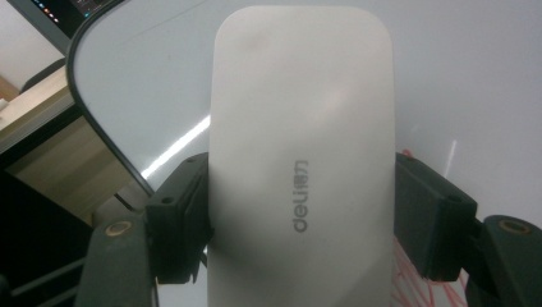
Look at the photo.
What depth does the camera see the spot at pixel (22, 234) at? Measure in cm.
92.8 cm.

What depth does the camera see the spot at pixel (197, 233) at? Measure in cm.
7.9 cm.

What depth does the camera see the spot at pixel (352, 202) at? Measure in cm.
8.9 cm.

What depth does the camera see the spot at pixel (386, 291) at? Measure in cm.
8.8 cm.

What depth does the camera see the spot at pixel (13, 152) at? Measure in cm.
80.1 cm.

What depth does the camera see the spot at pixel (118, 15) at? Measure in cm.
12.5 cm.

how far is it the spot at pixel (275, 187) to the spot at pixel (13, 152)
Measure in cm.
103.5 cm.

